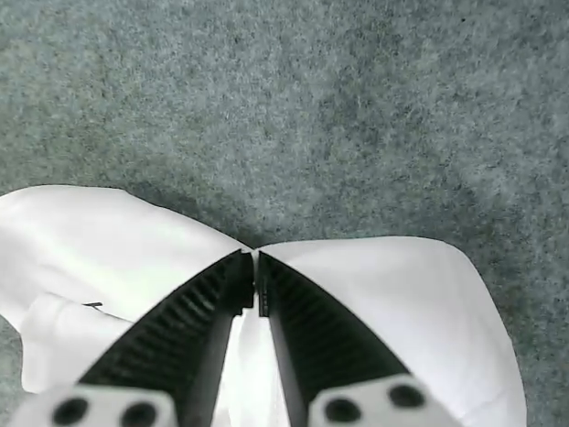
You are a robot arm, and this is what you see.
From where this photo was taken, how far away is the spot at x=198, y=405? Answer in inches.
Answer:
approximately 3 inches
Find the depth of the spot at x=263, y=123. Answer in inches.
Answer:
approximately 7 inches
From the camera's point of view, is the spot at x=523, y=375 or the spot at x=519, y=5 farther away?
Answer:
the spot at x=523, y=375
